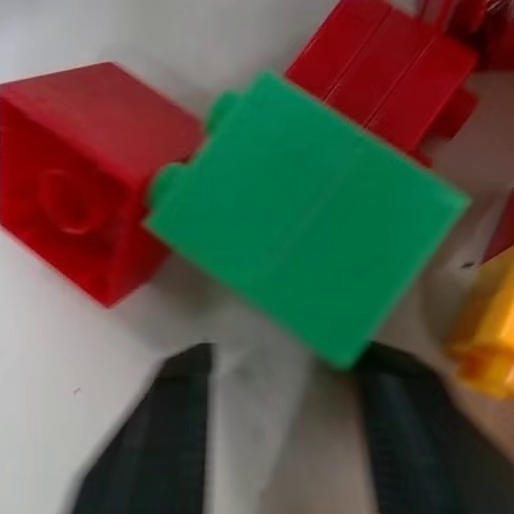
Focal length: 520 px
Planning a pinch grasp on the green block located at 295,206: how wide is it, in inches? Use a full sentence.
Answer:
The green block located at 295,206 is approximately 1.5 in in width.
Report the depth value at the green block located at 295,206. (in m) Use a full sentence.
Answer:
The estimated depth of the green block located at 295,206 from the camera is 0.077 m.
